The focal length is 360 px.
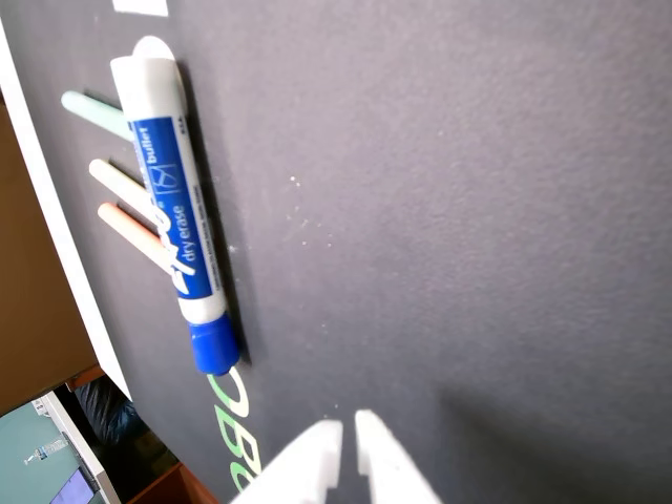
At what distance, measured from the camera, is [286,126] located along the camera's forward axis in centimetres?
9.7

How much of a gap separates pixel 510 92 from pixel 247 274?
10.2cm

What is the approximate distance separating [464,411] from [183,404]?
0.694ft

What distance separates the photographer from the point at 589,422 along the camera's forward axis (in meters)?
0.071

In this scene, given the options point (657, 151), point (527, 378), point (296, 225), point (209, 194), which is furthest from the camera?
point (209, 194)

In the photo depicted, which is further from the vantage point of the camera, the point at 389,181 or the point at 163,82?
the point at 163,82

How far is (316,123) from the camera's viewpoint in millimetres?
90

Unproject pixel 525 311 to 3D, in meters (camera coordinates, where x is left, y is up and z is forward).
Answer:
(-0.038, -0.011, 0.072)

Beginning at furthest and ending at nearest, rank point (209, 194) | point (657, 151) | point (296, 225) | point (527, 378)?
1. point (209, 194)
2. point (296, 225)
3. point (527, 378)
4. point (657, 151)

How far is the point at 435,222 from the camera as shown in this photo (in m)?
0.078

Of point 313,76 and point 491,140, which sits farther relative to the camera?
point 313,76

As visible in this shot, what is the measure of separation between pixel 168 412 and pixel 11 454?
1854mm

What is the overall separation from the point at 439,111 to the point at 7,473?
2.125 metres

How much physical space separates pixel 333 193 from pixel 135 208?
12.5 centimetres

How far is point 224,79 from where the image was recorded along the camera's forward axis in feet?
0.348

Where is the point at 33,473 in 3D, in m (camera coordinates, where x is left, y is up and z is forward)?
(1.249, -0.897, 1.474)

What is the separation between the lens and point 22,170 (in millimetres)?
382

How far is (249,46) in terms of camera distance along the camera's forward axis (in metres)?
0.096

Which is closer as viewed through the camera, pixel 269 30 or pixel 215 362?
pixel 269 30

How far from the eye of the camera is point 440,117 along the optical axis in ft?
0.230

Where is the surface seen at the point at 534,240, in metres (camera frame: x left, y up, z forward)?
(-0.037, 0.003, 0.067)

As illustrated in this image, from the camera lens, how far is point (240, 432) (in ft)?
0.631

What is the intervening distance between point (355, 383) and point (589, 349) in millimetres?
67
